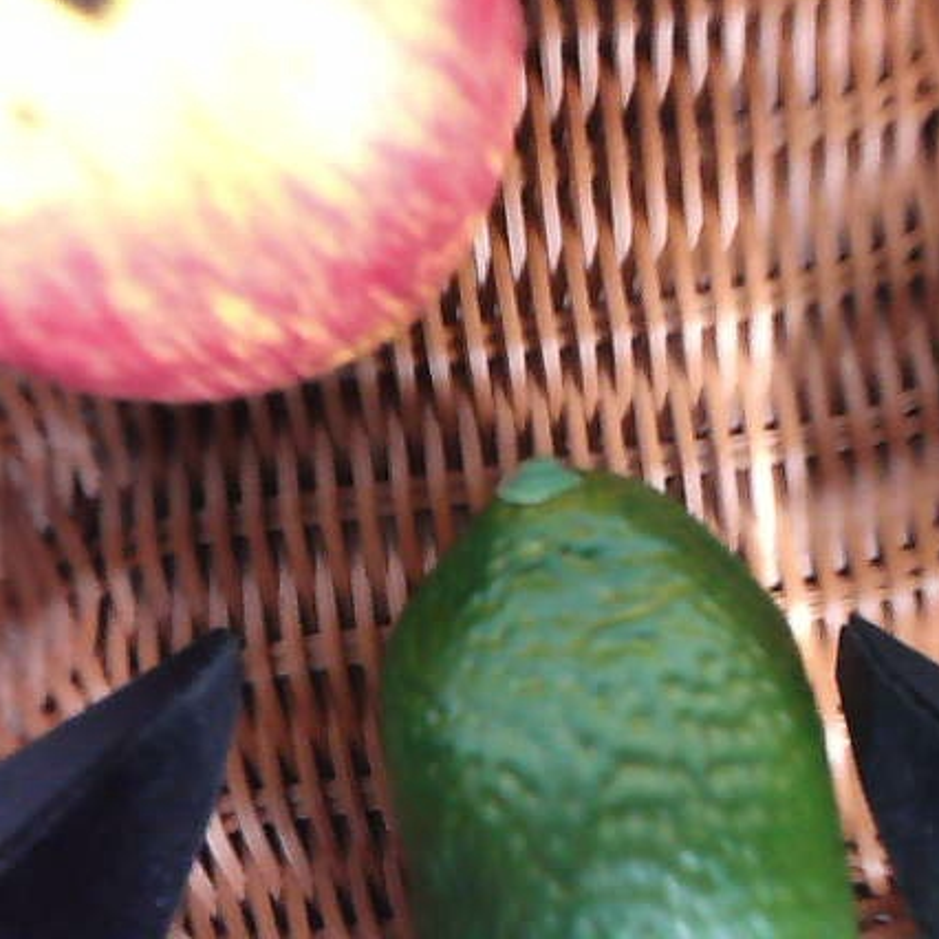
<question>Let me know the depth of the red-yellow apple at x=155, y=126.
(A) 0.020 m
(B) 0.010 m
(C) 0.079 m
(D) 0.040 m</question>
<answer>(C) 0.079 m</answer>
<question>For alignment with the red-yellow apple at x=155, y=126, is a rightward move of the end effector required?
(A) No
(B) Yes</question>
<answer>(A) No</answer>
<question>Vertically, in the gripper's view, how far is the red-yellow apple at x=155, y=126 from the jaws' center line?
(A) 0.064 m down
(B) 0.064 m up</question>
<answer>(B) 0.064 m up</answer>
<question>Check the distance from my fingertips to the avocado at x=605, y=728.
(A) 0.076 m
(B) 0.025 m
(C) 0.043 m</question>
<answer>(B) 0.025 m</answer>
